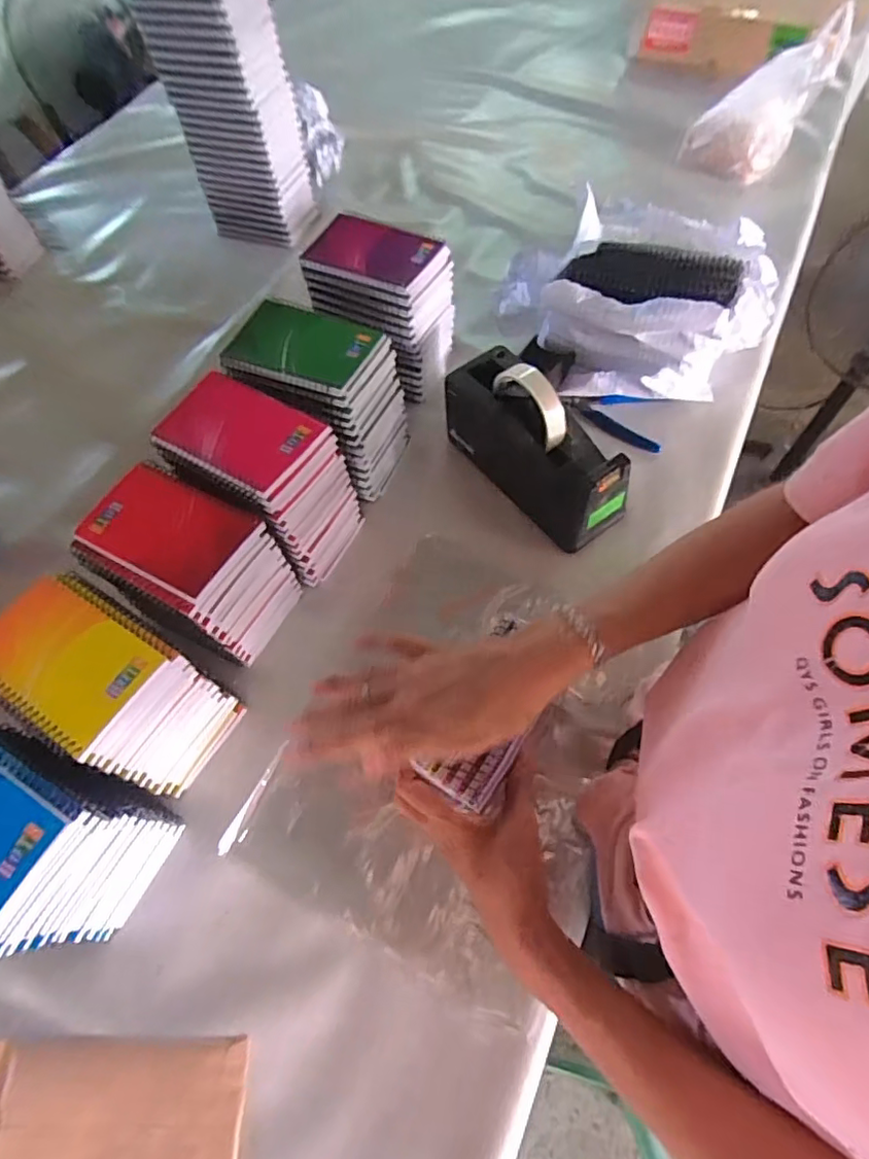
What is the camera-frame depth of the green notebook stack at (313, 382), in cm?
59.2
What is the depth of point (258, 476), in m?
0.49
